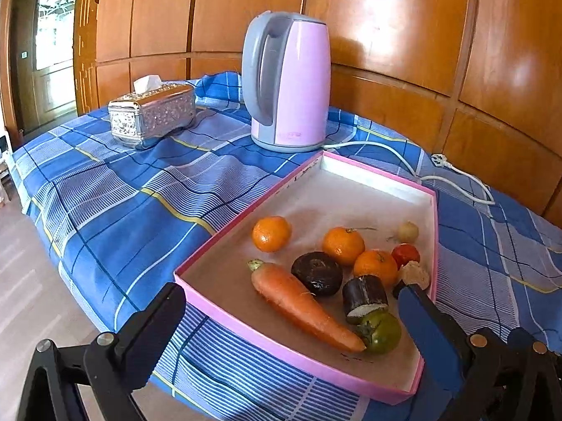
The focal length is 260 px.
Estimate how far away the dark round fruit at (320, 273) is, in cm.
21.4
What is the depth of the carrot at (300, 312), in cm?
18.1
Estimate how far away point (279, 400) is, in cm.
13.6
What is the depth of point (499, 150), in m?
0.437
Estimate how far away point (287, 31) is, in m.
0.318
